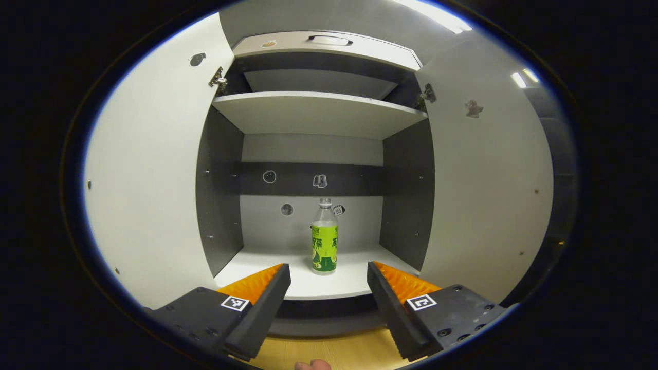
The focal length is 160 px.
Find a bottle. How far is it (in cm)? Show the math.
Location: (325, 222)
Endpoints: (312, 236), (337, 236)
Apparent span = 337 − 312 = 25 px
Physical span ≈ 5.9 cm
Depth = focal length × physical span ÷ apparent span = 160 × 5.9 ÷ 25 = 37.8 cm
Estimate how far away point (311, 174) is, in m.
0.545
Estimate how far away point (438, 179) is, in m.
0.298
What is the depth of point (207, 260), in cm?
24.6
